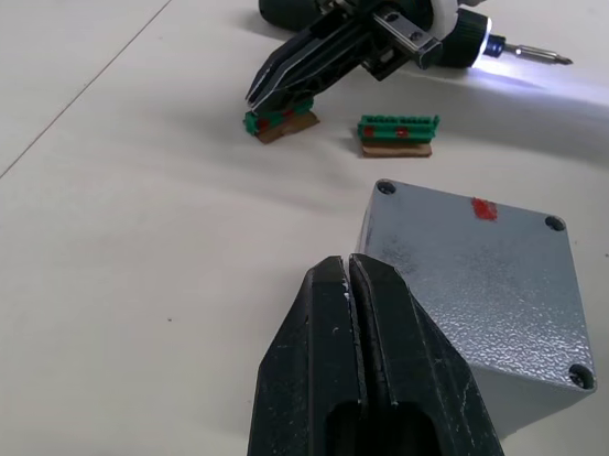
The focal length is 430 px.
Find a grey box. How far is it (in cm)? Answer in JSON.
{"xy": [487, 268], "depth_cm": 14.5}
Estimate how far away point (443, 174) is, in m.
0.248
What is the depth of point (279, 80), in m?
0.239
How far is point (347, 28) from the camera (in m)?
0.229
